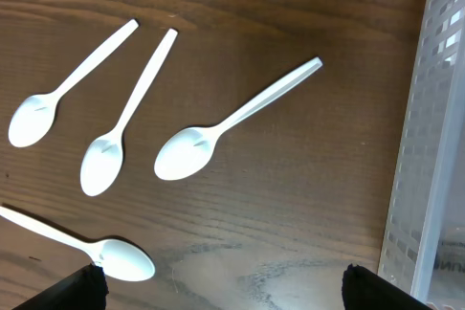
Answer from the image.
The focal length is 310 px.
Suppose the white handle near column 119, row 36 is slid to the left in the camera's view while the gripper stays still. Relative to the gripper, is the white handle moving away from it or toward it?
away from it

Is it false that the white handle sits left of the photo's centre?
no

